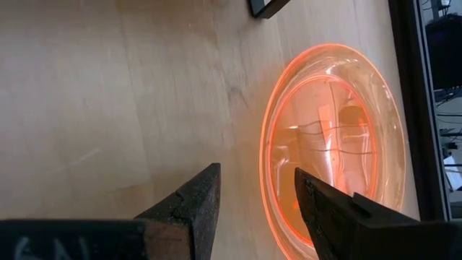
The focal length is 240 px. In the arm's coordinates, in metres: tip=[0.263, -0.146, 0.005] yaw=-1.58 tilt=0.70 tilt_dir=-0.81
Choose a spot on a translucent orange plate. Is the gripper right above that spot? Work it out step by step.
Translucent orange plate: pixel (332, 137)
Going straight down, the gripper lands at: (235, 168)
Offset right in the image ≈ 0.081 m
Offset up in the image ≈ 0.020 m
Image right, in the arm's axes = (cos(yaw), sin(yaw)) = (cos(-1.58), sin(-1.58)) = (-0.009, -1.000)
Image up, in the arm's axes = (-sin(yaw), cos(yaw)) = (1.000, -0.009)
Move = offset right · image right + offset up · image up = 0.081 · (-0.009, -1.000) + 0.020 · (1.000, -0.009) = (0.019, -0.081) m
New position = tip + move = (0.263, -0.146) + (0.019, -0.081) = (0.282, -0.227) m
Length of the move = √(0.019² + (-0.081)²) = 0.083 m
Lined up (within 0.02 m)? 0.083 ≥ 0.02, so no
